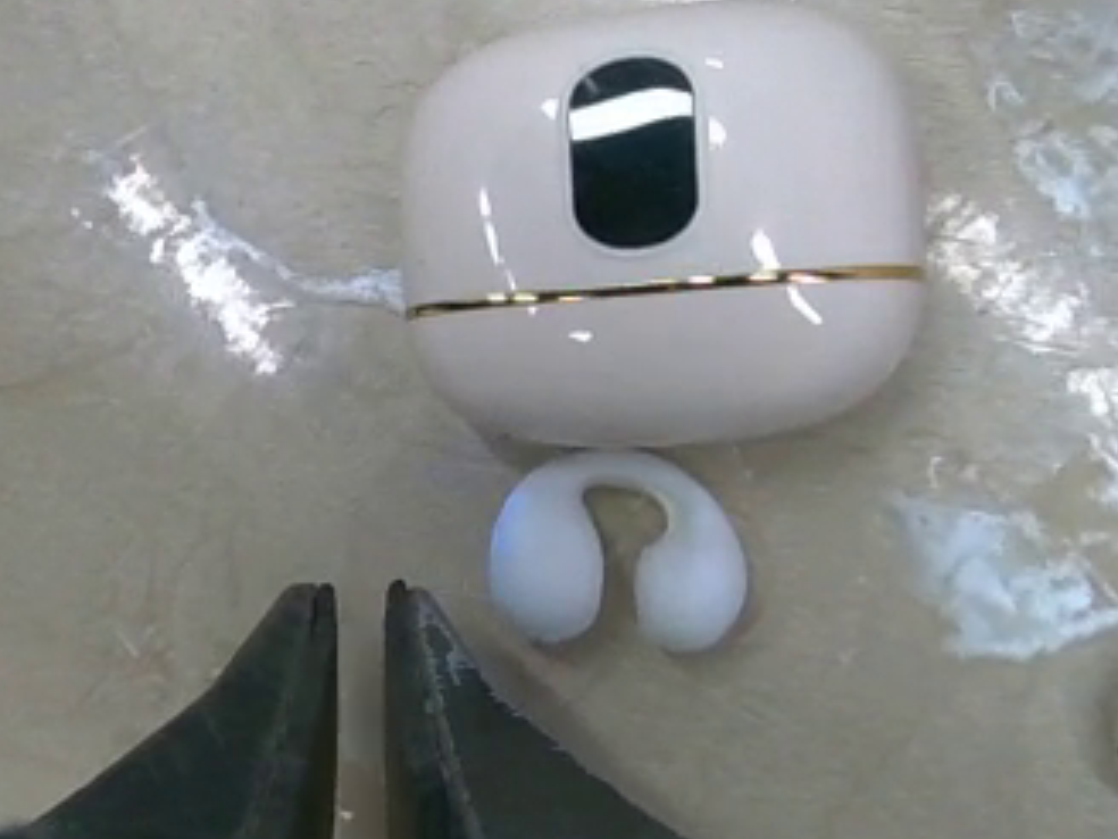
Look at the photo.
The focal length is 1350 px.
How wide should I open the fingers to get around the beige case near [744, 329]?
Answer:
5.2 cm
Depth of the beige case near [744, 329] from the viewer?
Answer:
12.9 cm
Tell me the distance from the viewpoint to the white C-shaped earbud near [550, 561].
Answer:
14.9 cm
